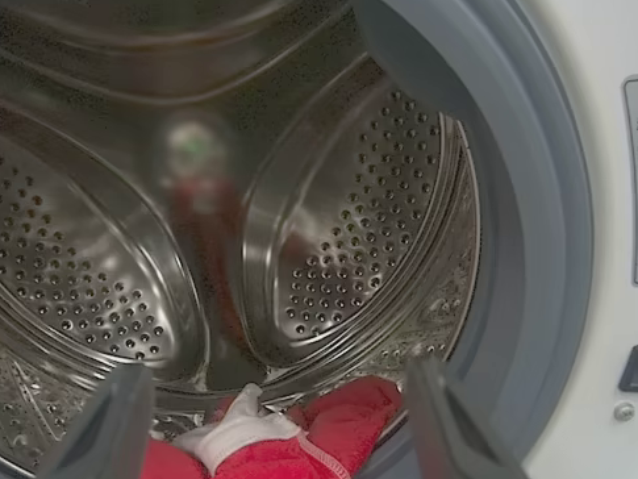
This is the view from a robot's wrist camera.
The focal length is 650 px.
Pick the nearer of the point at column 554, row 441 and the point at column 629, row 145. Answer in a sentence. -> Comparing how far the point at column 554, row 441 and the point at column 629, row 145 are from the camera, the nearer is the point at column 629, row 145.
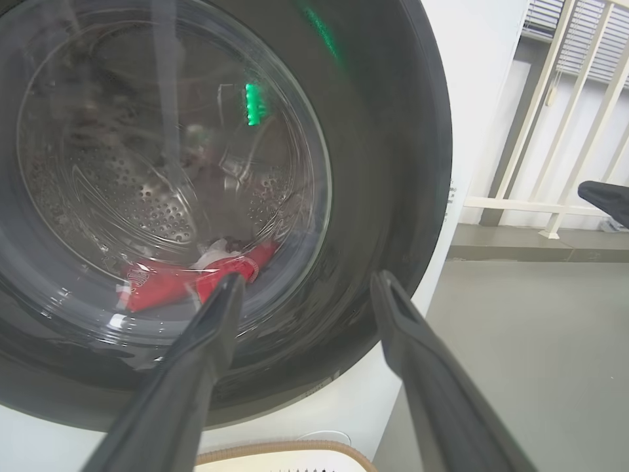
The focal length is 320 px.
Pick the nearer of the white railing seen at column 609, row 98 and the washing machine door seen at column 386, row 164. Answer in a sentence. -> Comparing how far the white railing seen at column 609, row 98 and the washing machine door seen at column 386, row 164 are from the camera, the nearer is the washing machine door.
